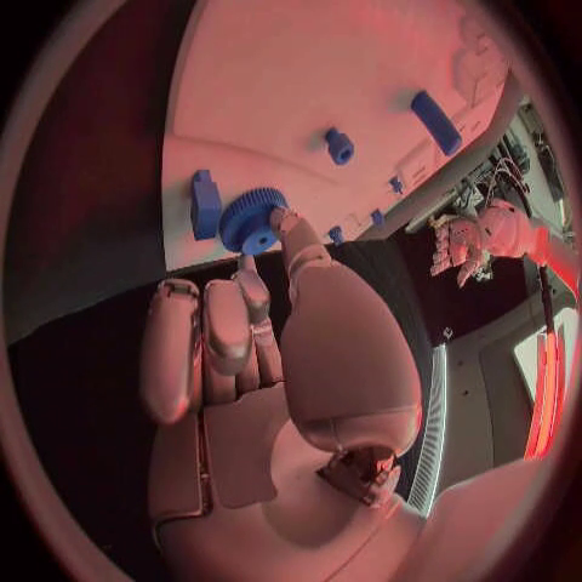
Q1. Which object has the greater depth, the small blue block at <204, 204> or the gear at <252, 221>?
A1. The gear is the more distant one.

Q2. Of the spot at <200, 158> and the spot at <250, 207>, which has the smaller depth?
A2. Closer: the spot at <200, 158>

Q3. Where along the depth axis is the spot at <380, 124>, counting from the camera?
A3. Roughly 8.2 cm from the viewpoint.

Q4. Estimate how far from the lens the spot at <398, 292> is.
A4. Depth: 141.3 cm.

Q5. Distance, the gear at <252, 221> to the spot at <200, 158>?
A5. Estimated: 5.5 cm.

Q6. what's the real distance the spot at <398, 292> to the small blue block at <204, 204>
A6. I get 177.8 cm.

